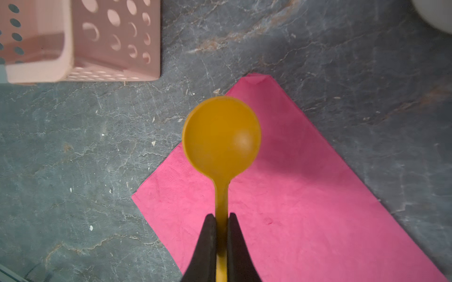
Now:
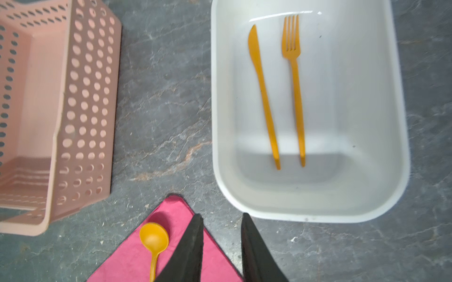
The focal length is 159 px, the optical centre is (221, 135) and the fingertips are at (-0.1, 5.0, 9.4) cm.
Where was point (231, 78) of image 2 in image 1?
out of view
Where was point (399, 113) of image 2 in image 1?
out of view
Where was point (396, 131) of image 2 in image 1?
out of view
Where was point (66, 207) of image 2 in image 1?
[101, 52]
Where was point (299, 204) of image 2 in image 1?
out of view
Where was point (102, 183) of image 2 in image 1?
[150, 50]
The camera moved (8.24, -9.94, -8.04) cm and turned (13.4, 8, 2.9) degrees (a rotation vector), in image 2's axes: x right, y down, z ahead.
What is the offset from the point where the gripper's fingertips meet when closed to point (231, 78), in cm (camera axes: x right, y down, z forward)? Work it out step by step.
In image 1: out of view, so can't triangulate
Depth ≈ 21.7 cm
Right of the camera ≈ 1.4 cm
Down from the camera ≈ -7.3 cm
Offset = (right, down, depth) − fingertips = (1.4, -7.3, 21.7) − (-0.1, 5.0, 9.4) = (1.5, -12.3, 12.3) cm
Between the fingers? no
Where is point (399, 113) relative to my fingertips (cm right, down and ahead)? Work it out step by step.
In image 1: out of view, so can't triangulate
Depth ≈ 13.2 cm
Right of the camera ≈ 14.9 cm
Down from the camera ≈ -1.7 cm
Offset = (right, down, depth) − fingertips = (14.9, -1.7, 13.2) − (-0.1, 5.0, 9.4) = (15.0, -6.7, 3.8) cm
Between the fingers? no
